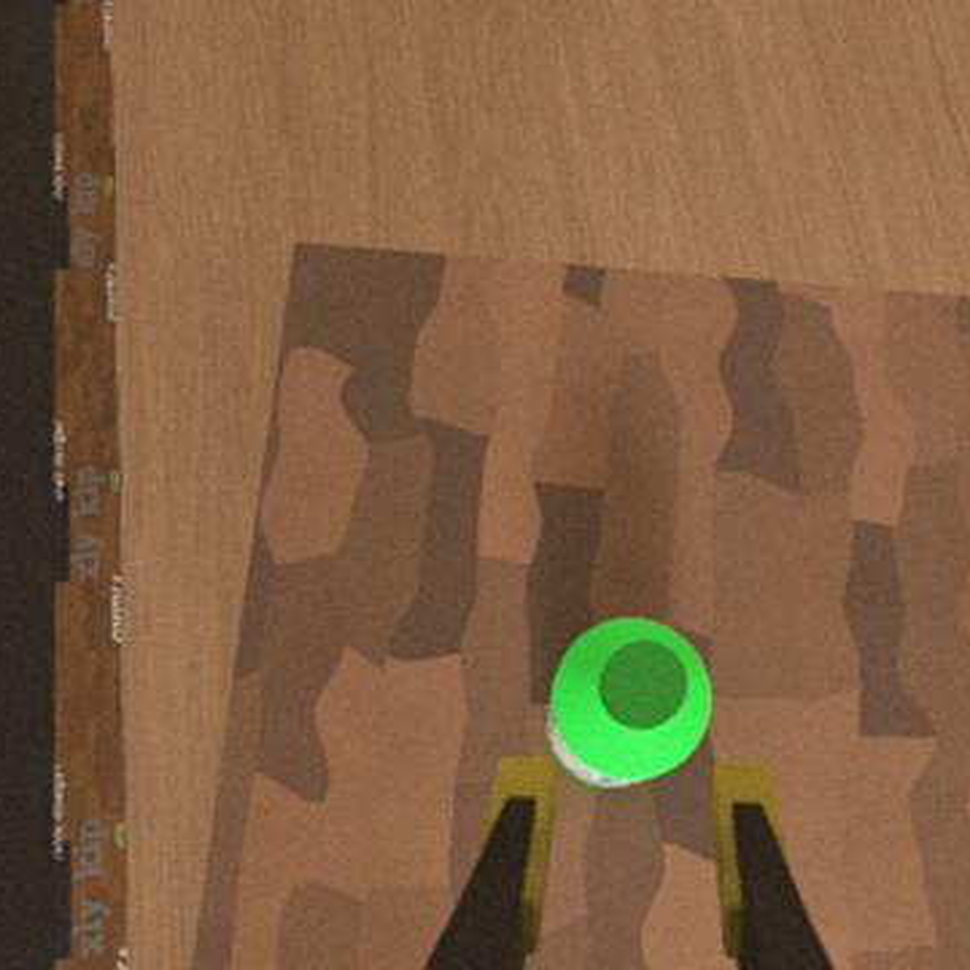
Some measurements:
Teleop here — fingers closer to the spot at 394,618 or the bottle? bottle
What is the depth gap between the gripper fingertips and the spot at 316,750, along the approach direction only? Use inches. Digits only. 10.4
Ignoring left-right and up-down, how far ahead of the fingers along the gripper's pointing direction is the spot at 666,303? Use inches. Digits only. 16.4
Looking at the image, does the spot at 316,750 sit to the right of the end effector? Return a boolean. False
